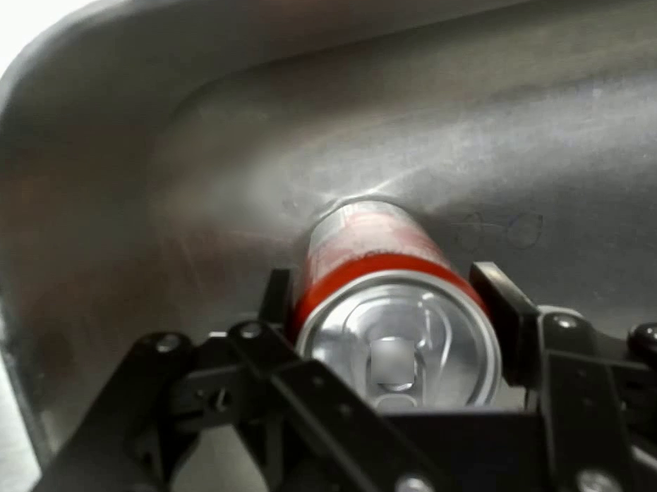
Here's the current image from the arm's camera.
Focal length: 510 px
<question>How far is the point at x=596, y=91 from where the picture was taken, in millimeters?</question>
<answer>Approx. 220 millimeters.</answer>
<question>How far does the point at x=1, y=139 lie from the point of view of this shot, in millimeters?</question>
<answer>Approx. 109 millimeters.</answer>
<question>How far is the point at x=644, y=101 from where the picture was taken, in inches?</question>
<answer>Approx. 8.7 inches.</answer>
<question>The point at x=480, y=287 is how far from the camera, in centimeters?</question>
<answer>Approx. 16.3 centimeters.</answer>
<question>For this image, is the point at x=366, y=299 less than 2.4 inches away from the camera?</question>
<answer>Nope.</answer>
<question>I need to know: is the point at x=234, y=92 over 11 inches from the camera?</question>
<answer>Nope.</answer>
